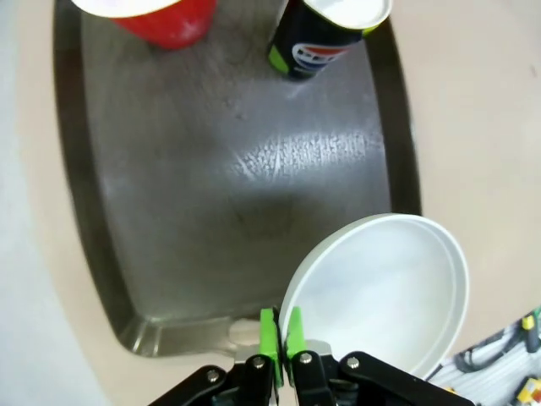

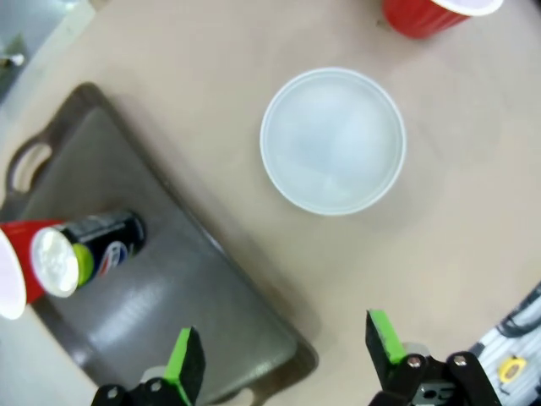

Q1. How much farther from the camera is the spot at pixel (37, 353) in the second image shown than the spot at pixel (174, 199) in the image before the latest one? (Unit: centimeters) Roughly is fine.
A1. 9 centimeters

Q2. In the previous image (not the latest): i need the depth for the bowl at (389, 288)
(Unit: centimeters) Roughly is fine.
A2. 16 centimeters

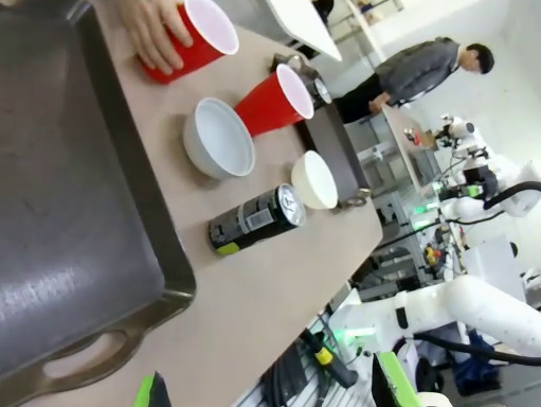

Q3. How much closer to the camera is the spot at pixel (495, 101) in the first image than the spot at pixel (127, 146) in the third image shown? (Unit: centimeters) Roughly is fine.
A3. 11 centimeters

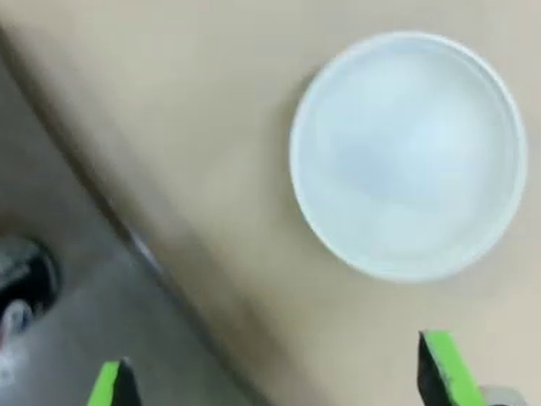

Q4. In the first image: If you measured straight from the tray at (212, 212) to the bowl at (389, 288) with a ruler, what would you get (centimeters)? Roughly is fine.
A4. 15 centimeters

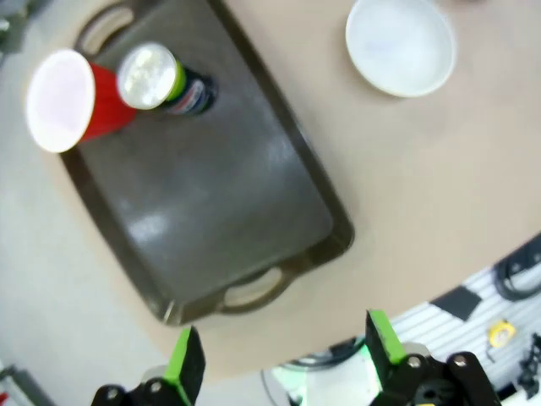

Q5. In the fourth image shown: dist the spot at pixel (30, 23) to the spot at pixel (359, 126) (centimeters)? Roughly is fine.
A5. 19 centimeters

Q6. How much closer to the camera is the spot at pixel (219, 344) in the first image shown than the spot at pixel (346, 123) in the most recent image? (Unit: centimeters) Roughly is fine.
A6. 5 centimeters

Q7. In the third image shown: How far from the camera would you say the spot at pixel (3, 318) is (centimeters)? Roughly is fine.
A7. 24 centimeters

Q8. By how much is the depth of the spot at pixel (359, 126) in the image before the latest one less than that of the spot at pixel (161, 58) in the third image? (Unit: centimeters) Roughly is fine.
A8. 17 centimeters

